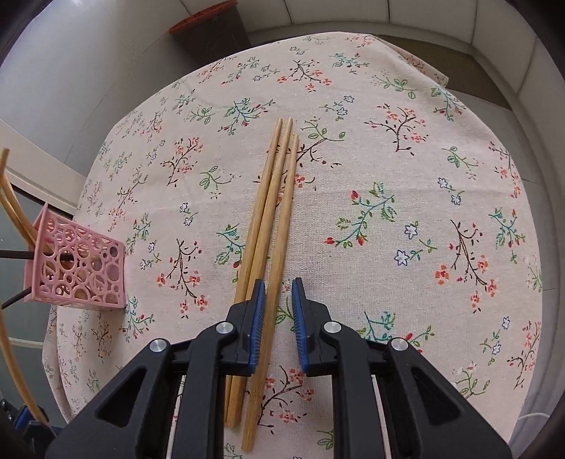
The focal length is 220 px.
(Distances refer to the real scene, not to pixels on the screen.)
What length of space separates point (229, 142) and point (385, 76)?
0.547 ft

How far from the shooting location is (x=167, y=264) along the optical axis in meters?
0.16

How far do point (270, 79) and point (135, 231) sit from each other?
0.21 metres

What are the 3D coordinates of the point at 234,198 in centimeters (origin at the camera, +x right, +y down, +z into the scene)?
(-3.2, -2.6, 15.9)

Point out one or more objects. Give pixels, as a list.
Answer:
- basket (81, 268)

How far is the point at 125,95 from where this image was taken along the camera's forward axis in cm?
42.0

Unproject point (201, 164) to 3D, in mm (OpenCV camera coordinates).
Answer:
(-70, -63, 181)

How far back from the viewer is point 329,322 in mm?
82

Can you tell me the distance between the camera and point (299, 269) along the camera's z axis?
130 millimetres

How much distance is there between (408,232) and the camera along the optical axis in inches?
4.59

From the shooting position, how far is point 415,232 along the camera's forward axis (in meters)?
0.12

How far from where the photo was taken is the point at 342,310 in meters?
0.12

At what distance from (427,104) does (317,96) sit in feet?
0.34

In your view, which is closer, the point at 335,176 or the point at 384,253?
the point at 384,253

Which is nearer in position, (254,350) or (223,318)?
(254,350)

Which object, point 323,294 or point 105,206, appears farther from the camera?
point 105,206

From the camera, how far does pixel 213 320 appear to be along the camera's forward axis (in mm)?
136

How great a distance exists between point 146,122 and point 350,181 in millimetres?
289
